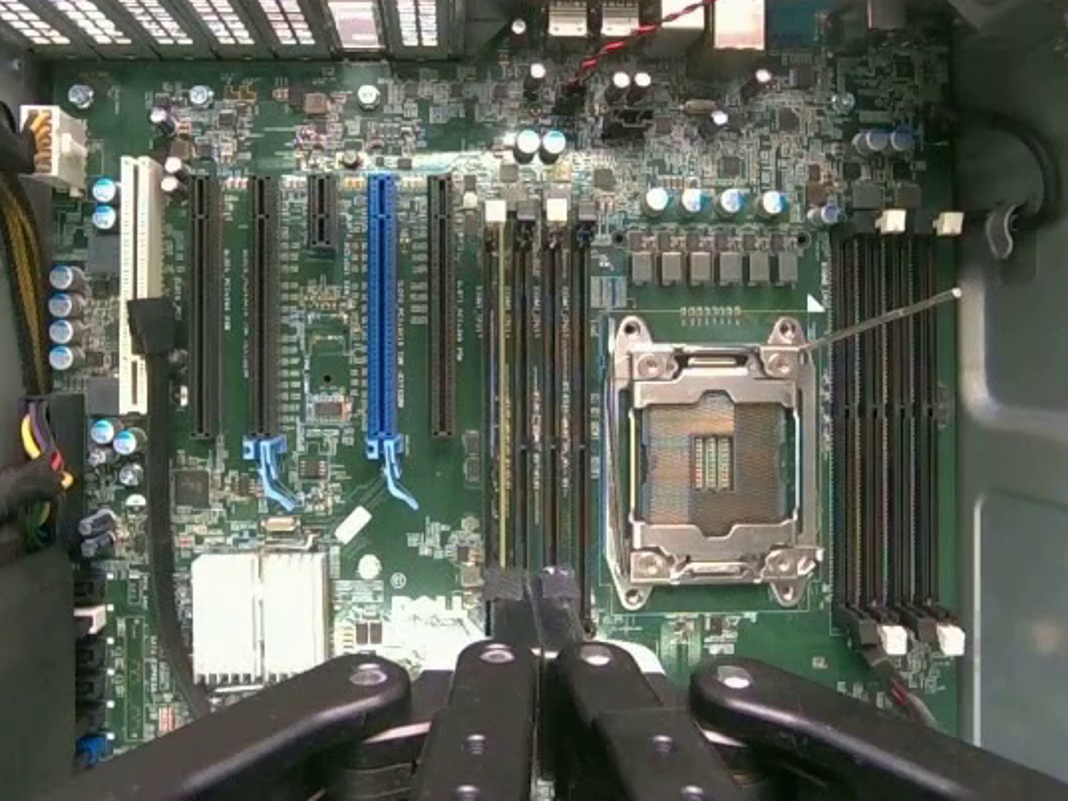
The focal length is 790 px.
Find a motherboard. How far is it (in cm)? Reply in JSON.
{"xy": [468, 239], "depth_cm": 27.6}
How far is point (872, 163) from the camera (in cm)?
28.3
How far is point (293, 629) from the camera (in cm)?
26.3
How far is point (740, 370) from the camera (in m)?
0.276
